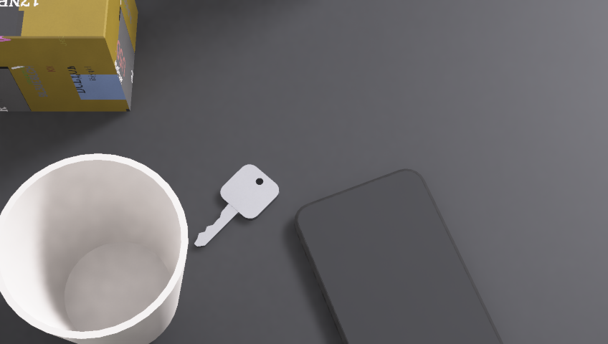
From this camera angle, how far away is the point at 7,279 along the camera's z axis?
1.485 ft

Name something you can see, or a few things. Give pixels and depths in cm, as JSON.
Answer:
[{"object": "key", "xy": [241, 200], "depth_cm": 54.1}]

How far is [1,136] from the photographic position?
0.56m

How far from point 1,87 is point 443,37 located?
0.788 ft

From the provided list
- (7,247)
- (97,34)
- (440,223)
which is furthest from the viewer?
(440,223)

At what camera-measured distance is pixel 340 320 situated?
51.0 centimetres

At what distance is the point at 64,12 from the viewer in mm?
500

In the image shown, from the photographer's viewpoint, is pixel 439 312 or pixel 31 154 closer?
pixel 439 312

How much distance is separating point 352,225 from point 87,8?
169 mm

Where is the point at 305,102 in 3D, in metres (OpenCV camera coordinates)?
(0.001, -0.038, 0.567)

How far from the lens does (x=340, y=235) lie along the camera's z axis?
52.8 cm

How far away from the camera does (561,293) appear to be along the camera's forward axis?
523mm

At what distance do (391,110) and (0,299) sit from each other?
0.23 metres

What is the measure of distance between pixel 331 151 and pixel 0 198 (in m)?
0.17

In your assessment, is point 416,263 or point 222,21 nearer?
point 416,263

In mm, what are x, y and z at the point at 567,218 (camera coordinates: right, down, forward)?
(136, 24, 540)

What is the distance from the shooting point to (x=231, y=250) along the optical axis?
1.750ft

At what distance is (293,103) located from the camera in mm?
567
